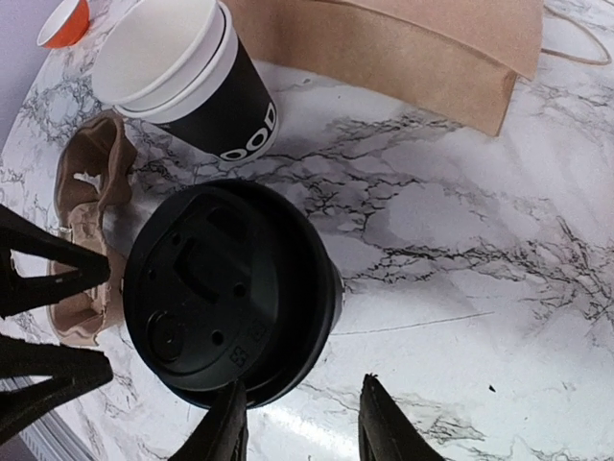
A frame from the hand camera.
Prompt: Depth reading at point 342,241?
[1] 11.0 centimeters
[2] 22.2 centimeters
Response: 2

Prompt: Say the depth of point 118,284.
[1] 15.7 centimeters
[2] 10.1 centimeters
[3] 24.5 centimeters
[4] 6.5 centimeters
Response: 3

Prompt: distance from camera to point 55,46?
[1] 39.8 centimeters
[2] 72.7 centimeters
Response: 1

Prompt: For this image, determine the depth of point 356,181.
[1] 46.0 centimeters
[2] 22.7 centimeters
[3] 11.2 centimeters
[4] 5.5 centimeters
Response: 2

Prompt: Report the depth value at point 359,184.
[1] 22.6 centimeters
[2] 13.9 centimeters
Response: 1

